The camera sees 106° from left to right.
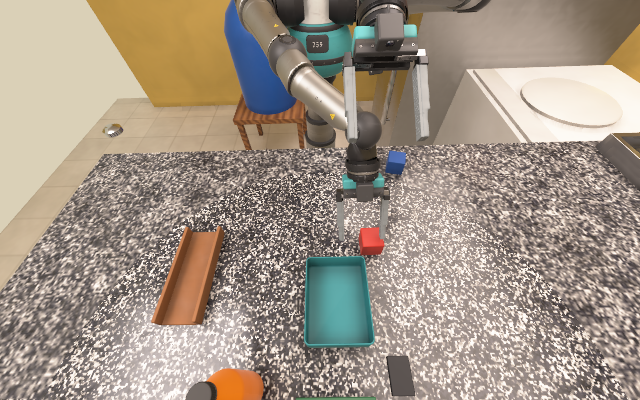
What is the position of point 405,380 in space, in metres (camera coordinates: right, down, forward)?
(0.154, 0.325, 0.436)

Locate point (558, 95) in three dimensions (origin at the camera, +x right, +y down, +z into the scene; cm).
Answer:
(102.3, -44.8, 104.0)

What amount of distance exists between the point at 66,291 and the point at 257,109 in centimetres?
138.7

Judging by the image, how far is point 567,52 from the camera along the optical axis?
1244 millimetres

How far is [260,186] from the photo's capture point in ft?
2.402

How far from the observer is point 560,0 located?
1071 mm

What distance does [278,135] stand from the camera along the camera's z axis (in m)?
2.289

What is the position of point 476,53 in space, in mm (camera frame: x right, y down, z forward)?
(802, -751, 1243)

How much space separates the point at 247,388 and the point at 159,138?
2567 millimetres

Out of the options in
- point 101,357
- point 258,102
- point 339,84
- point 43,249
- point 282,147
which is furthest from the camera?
point 339,84

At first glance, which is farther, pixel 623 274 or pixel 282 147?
pixel 282 147

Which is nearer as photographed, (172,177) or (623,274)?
(623,274)

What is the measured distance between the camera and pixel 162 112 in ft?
8.415

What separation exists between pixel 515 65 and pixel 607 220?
1.057 m

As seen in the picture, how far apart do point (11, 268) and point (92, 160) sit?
0.986m

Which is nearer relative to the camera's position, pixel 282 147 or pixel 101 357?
pixel 101 357

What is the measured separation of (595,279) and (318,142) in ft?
2.991

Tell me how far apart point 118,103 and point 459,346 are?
3611mm

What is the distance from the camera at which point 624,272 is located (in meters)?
0.552

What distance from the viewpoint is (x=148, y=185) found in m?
0.746

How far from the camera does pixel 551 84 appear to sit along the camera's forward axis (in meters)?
1.093

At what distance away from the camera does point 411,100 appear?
1450 millimetres

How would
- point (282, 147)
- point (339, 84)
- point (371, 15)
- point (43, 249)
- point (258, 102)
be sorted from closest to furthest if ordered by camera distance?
point (371, 15) < point (43, 249) < point (258, 102) < point (282, 147) < point (339, 84)
